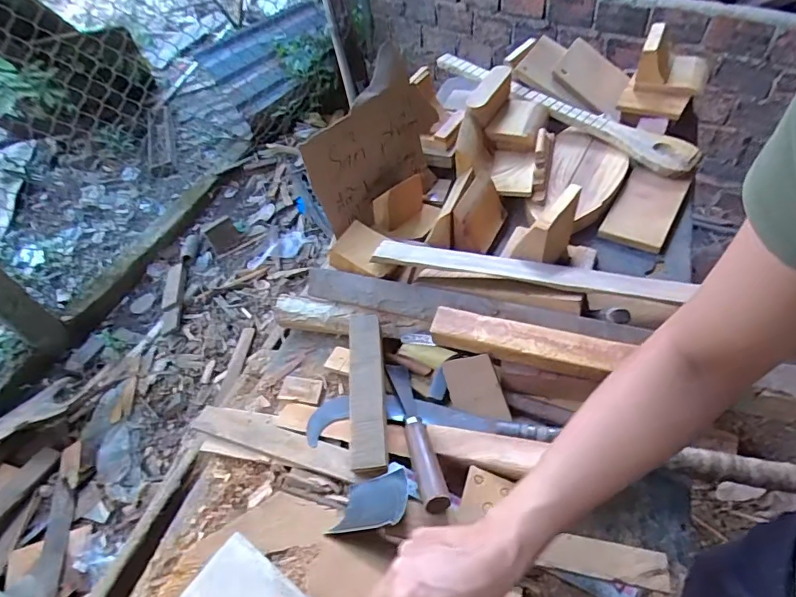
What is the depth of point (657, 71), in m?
1.098
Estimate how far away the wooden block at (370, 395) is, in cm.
72.0
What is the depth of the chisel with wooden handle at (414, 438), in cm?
67.2
